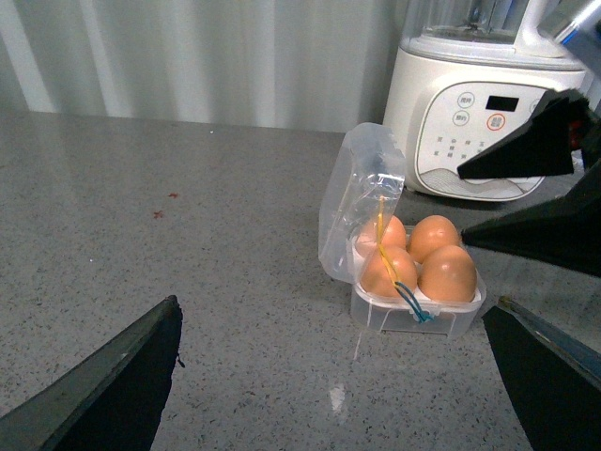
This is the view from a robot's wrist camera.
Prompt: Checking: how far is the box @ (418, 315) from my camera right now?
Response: 262 millimetres

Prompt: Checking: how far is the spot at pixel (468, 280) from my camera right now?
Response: 260 millimetres

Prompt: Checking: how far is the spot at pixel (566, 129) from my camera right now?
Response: 226 millimetres

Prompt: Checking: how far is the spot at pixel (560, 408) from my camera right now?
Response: 77 millimetres

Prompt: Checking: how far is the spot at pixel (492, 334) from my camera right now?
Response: 99 millimetres

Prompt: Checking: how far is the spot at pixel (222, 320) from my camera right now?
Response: 288 millimetres

